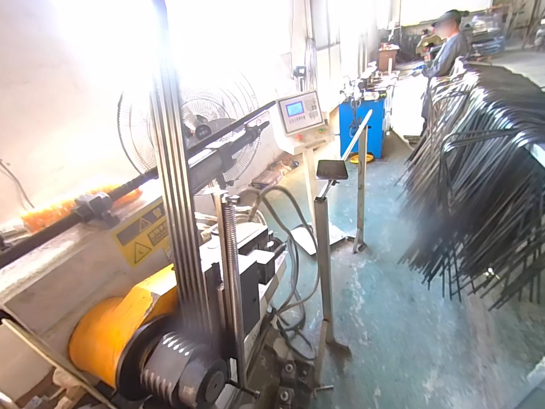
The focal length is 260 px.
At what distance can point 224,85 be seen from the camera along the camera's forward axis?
1.551 meters

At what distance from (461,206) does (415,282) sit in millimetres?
823

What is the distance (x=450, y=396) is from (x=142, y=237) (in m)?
1.574

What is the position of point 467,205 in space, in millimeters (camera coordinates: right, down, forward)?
(938, 3, 1242)

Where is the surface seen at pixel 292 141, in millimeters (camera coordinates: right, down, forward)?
(145, -446, 1836)

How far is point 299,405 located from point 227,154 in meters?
1.277

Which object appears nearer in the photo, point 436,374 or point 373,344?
point 436,374

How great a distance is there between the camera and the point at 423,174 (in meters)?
1.915

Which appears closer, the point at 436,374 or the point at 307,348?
the point at 436,374

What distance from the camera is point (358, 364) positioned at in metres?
1.425

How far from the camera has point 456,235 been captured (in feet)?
4.151

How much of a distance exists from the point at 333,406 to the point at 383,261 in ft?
3.604

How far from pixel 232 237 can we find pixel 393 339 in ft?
5.172

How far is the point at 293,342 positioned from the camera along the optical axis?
5.365 feet

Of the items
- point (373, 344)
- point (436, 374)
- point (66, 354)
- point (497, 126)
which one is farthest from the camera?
point (373, 344)

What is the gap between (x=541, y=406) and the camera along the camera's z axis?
0.700m

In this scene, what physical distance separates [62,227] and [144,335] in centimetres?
25.4

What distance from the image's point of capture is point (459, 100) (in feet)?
5.674

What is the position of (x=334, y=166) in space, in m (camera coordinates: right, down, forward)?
(0.270, -0.165, 1.118)

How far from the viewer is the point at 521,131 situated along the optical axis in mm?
1019

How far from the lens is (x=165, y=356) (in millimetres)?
393

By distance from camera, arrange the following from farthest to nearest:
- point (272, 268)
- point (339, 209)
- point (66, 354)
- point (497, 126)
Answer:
point (339, 209) > point (497, 126) > point (272, 268) > point (66, 354)

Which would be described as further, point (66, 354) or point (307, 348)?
point (307, 348)
